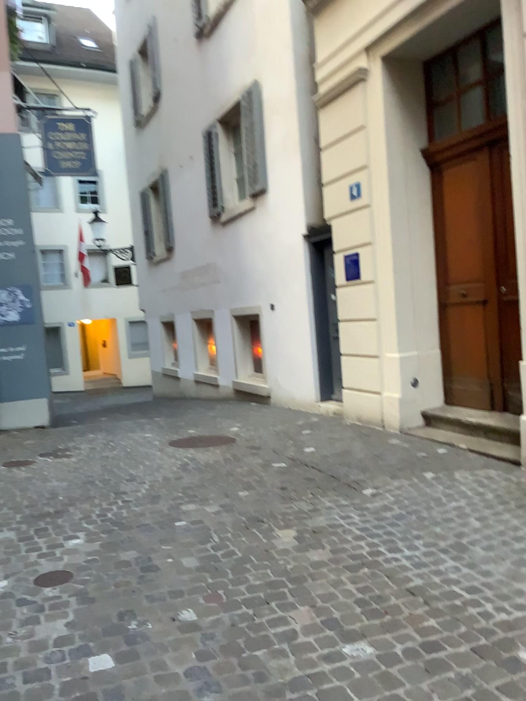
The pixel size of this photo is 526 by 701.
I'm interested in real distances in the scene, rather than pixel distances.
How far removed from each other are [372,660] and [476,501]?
1907 millimetres

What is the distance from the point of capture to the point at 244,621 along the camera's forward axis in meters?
2.40

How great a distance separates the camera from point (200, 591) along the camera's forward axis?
266cm

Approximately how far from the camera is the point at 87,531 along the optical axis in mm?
3391

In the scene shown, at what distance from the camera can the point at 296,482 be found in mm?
4316

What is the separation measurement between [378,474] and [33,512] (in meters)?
2.44

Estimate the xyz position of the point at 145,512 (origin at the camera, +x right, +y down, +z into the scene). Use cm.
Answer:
(-74, 108, 372)

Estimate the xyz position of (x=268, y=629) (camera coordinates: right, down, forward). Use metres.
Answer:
(0.03, 1.15, 2.34)

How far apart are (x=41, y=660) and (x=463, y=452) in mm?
3635

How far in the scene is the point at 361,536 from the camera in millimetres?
3271

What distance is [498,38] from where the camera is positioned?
4.25 meters

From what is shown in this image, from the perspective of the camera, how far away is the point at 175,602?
8.41ft

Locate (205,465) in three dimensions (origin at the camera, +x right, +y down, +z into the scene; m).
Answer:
(-0.47, 1.03, 4.88)

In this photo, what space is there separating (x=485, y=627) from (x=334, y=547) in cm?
94

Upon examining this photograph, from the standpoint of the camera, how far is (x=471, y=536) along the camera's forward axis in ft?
10.6

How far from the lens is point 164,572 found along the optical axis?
9.37 ft
